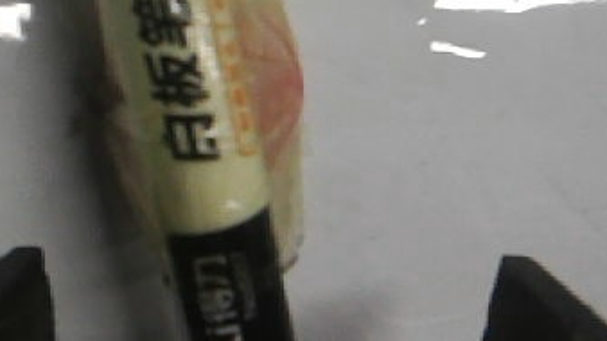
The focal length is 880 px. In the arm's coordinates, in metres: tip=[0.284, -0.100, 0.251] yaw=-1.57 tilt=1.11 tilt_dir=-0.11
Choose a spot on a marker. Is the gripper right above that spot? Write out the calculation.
Marker: pixel (164, 4)
Where the gripper would land: (273, 314)
Offset right in the picture ≈ -0.022 m
Offset up in the picture ≈ 0.020 m
Picture right, in the arm's axes = (cos(yaw), sin(yaw)) = (cos(-1.57), sin(-1.57)) = (0.001, -1.000)
Picture up, in the arm's axes = (-sin(yaw), cos(yaw)) = (1.000, 0.001)
Move = offset right × picture right + offset up × picture up = -0.022 × (0.001, -1.000) + 0.020 × (1.000, 0.001) = (0.020, 0.022) m
Goal = tip + move = (0.284, -0.100) + (0.020, 0.022) = (0.304, -0.078) m
Distance to move = √(0.020² + 0.022²) = 0.030 m
Lined up (within 0.02 m)? 0.030 ≥ 0.02, so no
